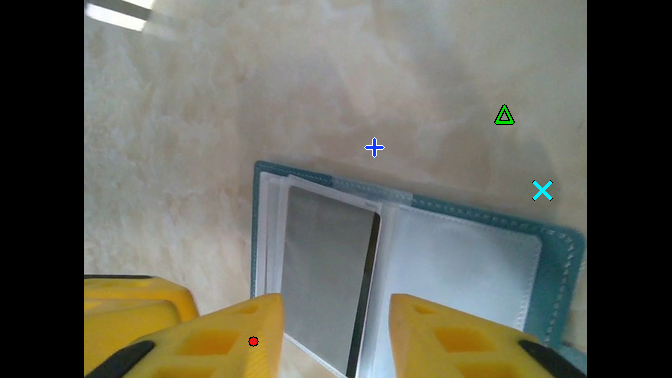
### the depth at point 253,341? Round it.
About 6 cm.

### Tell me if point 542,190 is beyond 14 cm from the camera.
No.

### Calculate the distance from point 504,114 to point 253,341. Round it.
About 11 cm.

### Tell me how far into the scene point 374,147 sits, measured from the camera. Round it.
About 14 cm.

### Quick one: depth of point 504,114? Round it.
About 11 cm.

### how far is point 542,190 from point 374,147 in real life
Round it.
About 7 cm.

